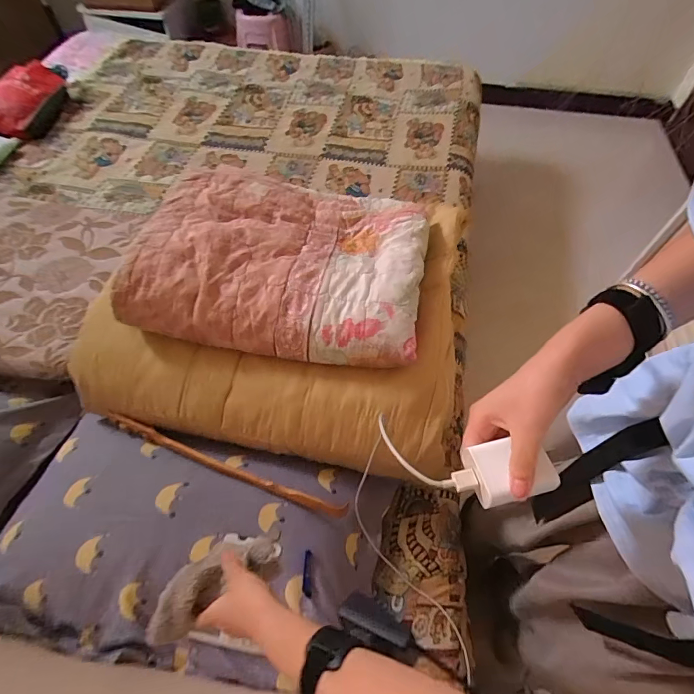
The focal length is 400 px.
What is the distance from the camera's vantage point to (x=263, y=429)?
0.672m

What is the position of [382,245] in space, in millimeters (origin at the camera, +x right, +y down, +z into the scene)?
(68, -194, 767)

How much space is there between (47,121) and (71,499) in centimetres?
147.8

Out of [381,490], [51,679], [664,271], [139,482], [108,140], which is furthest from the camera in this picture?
[108,140]

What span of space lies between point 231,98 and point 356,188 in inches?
30.79

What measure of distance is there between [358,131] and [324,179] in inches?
12.24

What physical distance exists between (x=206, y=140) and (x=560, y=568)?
5.377ft

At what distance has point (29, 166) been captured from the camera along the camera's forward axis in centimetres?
138.9

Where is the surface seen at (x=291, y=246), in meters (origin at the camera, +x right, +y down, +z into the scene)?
(-0.103, -0.187, 0.741)

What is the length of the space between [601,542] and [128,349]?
2.490ft

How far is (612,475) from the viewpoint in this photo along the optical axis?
42.7 cm

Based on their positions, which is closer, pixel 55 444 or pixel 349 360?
pixel 349 360

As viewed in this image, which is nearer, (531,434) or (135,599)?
(531,434)

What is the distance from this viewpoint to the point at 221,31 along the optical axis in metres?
2.253

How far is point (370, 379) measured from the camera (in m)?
0.683

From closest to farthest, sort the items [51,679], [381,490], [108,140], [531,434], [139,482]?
[531,434]
[51,679]
[139,482]
[381,490]
[108,140]

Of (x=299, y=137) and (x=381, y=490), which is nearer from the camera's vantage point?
(x=381, y=490)

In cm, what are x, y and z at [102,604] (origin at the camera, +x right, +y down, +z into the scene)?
(-36.0, 38.0, 59.0)

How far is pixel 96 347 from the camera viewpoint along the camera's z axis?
0.694 meters

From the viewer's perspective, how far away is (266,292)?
0.665m

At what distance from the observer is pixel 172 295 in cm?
65.1

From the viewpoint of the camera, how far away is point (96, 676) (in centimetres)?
53.2

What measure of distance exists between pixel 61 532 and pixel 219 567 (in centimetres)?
35.1
